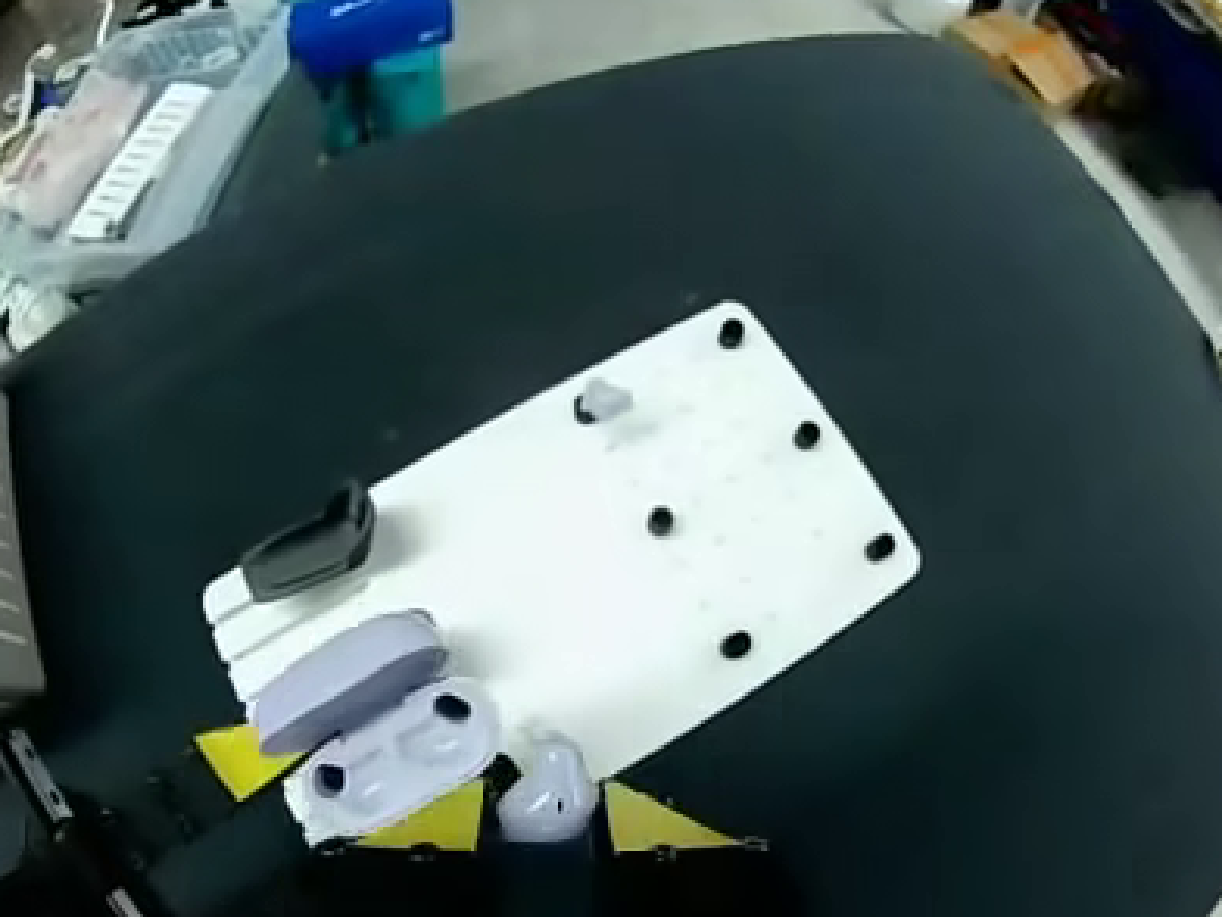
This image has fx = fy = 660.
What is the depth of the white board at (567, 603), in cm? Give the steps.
Actual size ≈ 15.9 cm
Edge pixels: (466, 434), (655, 750)
Size in pixels = √((655 − 466)² + (750 − 434)²) = 368 px
Depth = focal length × actual size / size in pixels = 660 × 15.9 / 368 = 28.5 cm
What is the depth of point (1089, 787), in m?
0.238
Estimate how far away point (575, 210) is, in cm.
33.4
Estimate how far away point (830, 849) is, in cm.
24.5
